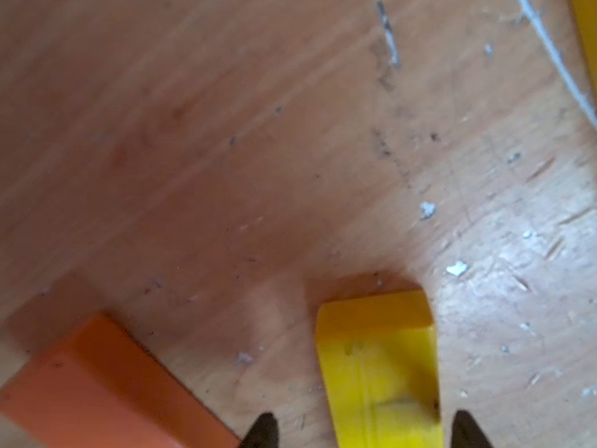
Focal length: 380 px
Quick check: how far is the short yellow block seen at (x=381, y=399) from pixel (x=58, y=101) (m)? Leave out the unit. 0.096
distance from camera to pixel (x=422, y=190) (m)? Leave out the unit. 0.087
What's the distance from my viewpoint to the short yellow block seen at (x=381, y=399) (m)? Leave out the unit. 0.094
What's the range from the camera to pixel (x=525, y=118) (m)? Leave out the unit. 0.077
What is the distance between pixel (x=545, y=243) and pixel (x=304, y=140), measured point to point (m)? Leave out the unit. 0.065
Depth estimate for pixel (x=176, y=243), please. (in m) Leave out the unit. 0.100
